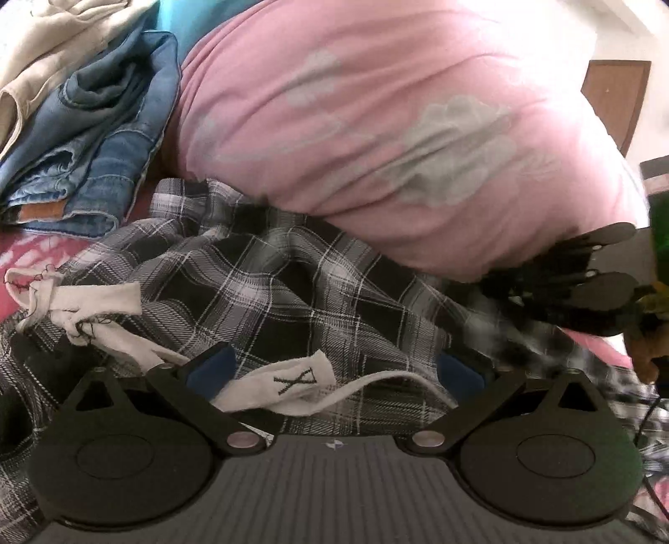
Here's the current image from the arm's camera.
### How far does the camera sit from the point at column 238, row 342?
5.7 in.

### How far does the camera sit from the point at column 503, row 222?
8.5 in.

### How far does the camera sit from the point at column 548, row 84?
8.6 in.

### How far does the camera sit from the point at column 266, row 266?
7.8 in.

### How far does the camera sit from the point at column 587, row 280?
7.2 in.

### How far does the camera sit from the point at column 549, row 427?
2.2 in.

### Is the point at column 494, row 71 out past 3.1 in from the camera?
Yep.

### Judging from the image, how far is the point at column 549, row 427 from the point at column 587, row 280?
7.6 in.

